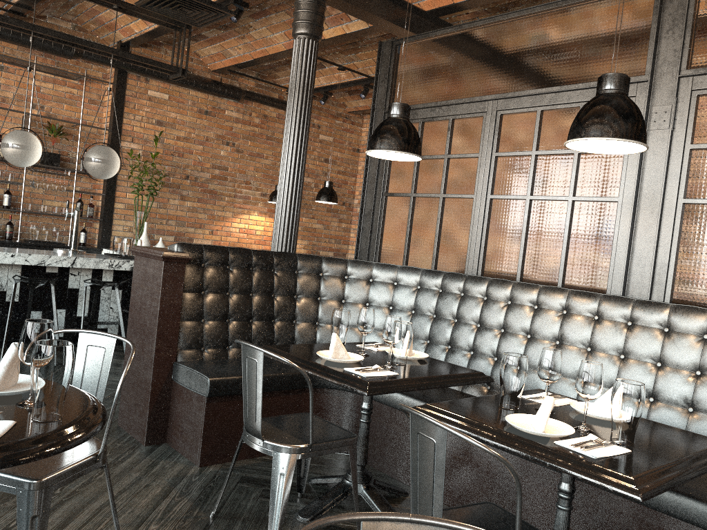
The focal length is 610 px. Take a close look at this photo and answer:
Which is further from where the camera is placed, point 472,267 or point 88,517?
point 472,267

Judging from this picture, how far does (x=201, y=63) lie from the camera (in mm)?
8439

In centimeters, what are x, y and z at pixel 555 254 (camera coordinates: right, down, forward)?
(131, -7, 398)

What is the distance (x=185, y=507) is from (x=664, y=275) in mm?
2814

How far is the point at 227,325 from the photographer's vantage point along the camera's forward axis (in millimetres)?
3934

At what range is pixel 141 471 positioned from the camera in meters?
3.23

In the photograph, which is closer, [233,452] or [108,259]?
[233,452]

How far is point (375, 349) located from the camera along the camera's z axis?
3320 mm

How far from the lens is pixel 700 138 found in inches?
133

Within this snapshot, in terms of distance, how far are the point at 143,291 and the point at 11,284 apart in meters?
2.63

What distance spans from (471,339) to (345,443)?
136 centimetres

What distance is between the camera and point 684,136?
340cm

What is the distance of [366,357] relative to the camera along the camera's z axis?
3.11 m

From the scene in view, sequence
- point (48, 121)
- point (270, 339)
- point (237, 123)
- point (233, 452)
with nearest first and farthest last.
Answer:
1. point (233, 452)
2. point (270, 339)
3. point (48, 121)
4. point (237, 123)

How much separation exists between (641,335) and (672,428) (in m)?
0.79

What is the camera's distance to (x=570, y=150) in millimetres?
3924

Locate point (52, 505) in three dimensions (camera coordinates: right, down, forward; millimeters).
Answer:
(-1349, 1080, 2748)

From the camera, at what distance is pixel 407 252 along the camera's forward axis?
4957mm

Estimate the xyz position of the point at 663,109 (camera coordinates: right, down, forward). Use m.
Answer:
(1.78, -0.89, 3.51)

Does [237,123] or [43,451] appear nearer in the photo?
[43,451]

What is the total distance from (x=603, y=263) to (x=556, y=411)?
5.33ft

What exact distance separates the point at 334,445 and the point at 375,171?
308 centimetres

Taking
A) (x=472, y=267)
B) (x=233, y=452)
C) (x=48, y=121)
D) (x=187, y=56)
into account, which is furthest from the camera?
(x=48, y=121)
